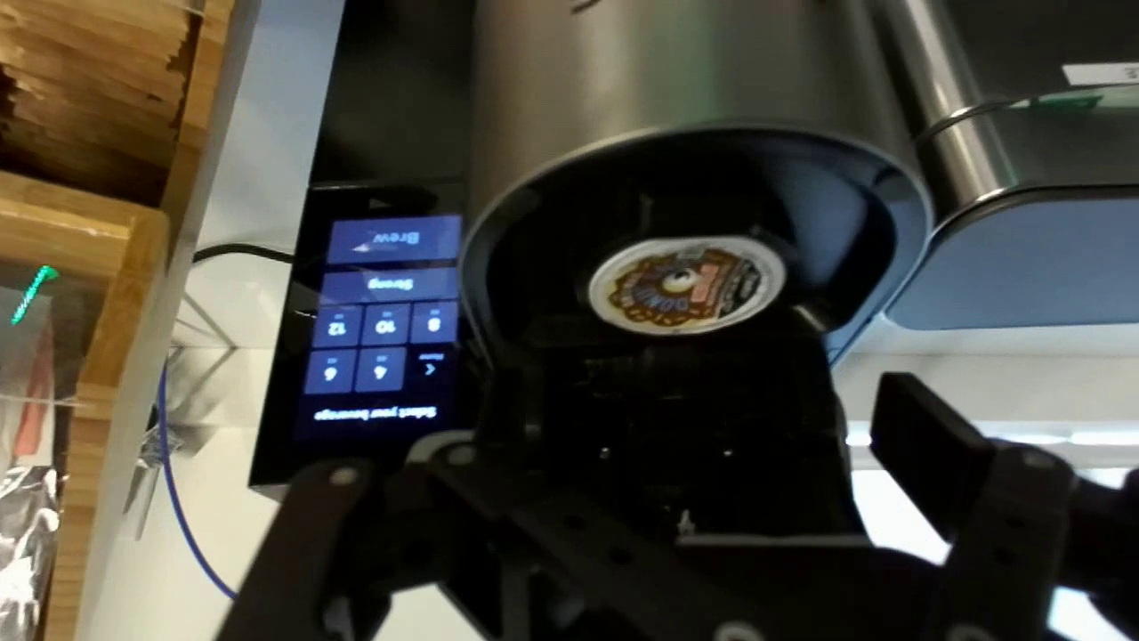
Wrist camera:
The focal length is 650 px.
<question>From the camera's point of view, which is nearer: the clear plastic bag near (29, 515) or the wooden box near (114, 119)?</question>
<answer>the clear plastic bag</answer>
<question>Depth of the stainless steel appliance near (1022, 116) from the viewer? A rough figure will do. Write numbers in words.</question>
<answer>two hundred ninety-one millimetres</answer>
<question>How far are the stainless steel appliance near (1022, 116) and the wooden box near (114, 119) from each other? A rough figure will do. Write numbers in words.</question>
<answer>three hundred eighty-six millimetres</answer>
